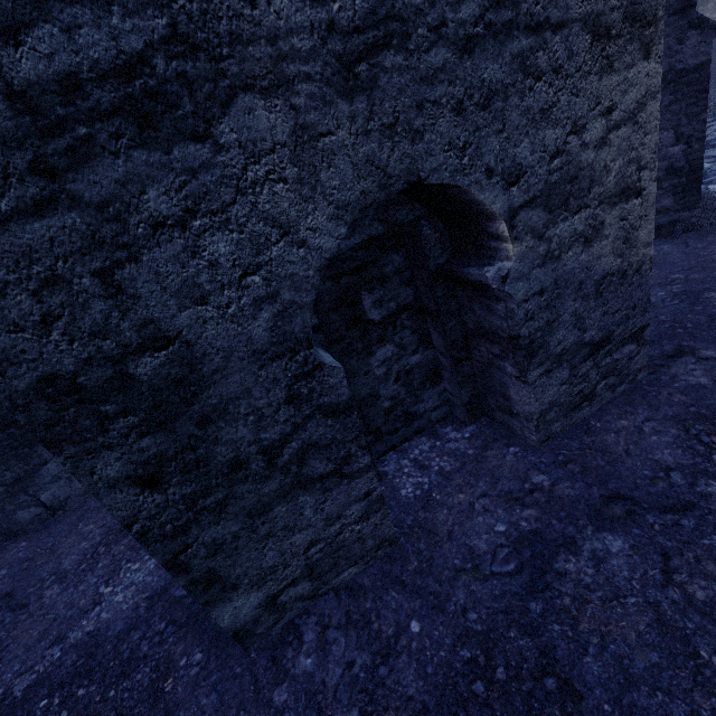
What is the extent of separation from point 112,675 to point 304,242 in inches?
110

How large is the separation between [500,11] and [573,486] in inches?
99.1

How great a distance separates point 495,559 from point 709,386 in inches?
82.2

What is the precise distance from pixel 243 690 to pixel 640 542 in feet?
7.34

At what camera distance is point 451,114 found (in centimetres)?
155

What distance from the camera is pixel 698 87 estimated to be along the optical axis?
4102mm

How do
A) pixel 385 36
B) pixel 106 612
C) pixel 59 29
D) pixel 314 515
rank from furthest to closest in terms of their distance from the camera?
pixel 106 612, pixel 314 515, pixel 385 36, pixel 59 29

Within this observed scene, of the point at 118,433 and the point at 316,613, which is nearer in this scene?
the point at 118,433

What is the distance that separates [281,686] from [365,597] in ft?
1.90

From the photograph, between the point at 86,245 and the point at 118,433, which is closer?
the point at 86,245

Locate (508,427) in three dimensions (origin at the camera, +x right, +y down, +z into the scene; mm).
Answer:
(1185, 551, 2820)

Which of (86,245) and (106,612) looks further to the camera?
(106,612)

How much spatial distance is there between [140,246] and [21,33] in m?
0.60

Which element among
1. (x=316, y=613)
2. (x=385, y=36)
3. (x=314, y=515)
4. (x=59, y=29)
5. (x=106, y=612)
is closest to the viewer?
(x=59, y=29)

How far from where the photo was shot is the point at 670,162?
4.50 metres

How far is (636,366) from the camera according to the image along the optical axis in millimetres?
2781

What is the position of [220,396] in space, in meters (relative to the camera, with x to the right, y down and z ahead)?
(-0.59, 0.17, 1.53)

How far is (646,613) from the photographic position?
164 centimetres

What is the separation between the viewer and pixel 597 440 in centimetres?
251

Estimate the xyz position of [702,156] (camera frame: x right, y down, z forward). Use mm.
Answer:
(4227, -2481, 4398)

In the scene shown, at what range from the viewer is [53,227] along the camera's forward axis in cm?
114

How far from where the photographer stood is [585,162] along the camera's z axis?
1.94m

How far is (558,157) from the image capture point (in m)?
1.86
